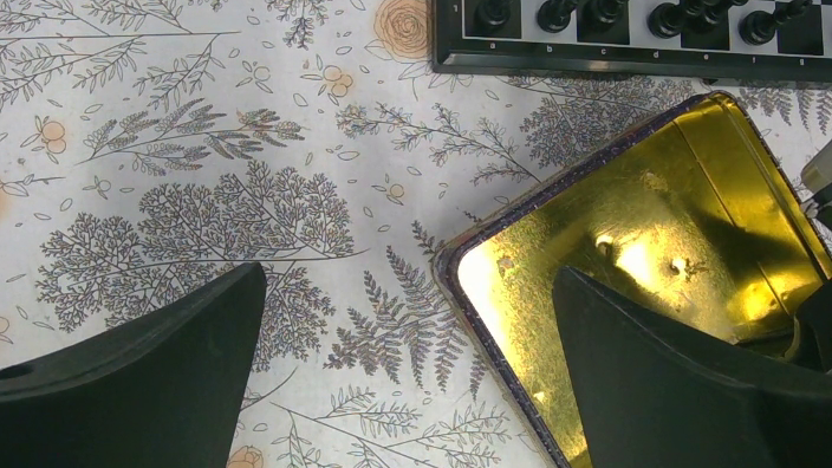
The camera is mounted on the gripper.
From the end effector fingertips to the floral cloth at pixel (x=192, y=117) it is 6.9 in.
The fingertips would draw level with the board at pixel (x=804, y=56) after a forward move of 7.2 in.
To bring the tool in line with the board at pixel (x=804, y=56), nudge it right.
